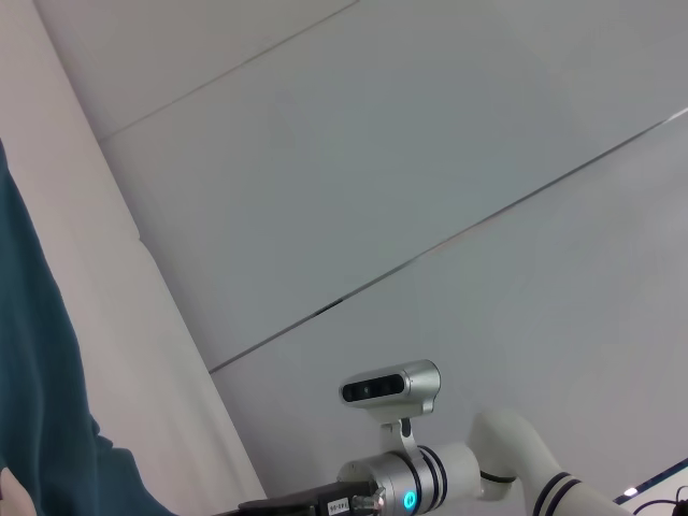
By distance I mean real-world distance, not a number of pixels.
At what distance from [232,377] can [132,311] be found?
0.23m

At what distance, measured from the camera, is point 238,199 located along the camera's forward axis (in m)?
0.95

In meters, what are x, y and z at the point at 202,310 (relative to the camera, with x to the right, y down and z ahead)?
(-0.187, 0.067, 0.917)

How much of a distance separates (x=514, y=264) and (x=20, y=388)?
65.8cm

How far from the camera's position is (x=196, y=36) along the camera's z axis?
1.00 metres

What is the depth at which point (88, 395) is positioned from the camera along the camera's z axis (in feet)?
1.62

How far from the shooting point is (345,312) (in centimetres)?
90.0

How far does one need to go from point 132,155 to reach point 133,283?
0.29 metres

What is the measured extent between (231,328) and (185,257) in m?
0.12

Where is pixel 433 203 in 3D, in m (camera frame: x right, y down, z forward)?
(0.136, -0.082, 0.916)

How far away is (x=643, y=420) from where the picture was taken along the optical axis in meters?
0.84

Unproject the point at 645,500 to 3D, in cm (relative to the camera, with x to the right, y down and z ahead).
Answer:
(38.4, 29.6, 82.2)

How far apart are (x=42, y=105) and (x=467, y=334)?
1.986 ft

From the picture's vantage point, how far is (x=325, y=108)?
95.9 cm

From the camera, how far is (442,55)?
95.7cm

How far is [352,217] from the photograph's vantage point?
924 mm

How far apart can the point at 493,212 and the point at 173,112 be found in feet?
1.61

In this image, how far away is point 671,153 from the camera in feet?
2.94
